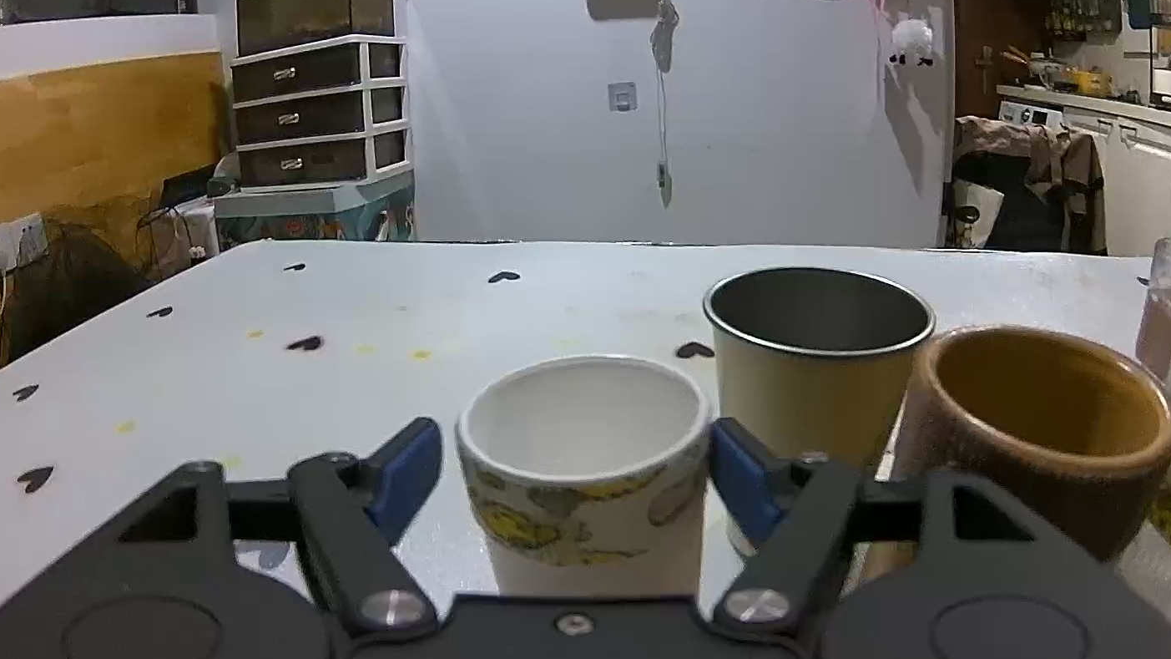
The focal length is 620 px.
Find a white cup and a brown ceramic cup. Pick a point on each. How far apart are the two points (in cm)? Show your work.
White cup: pixel (582, 454), depth ≈ 15.1 cm
Brown ceramic cup: pixel (1056, 417), depth ≈ 12.3 cm
Difference in the image plane ≈ 12.3 cm
Depth difference = 15.1 - 12.3 = 2.8 cm
Total distance = √(difference in the image plane² + depth difference²) = √(12.3² + 2.8²) = 12.6 cm
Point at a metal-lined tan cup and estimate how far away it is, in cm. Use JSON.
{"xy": [796, 352], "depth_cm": 17.1}
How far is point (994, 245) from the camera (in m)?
1.102
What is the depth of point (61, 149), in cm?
87.5
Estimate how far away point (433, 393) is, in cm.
36.4
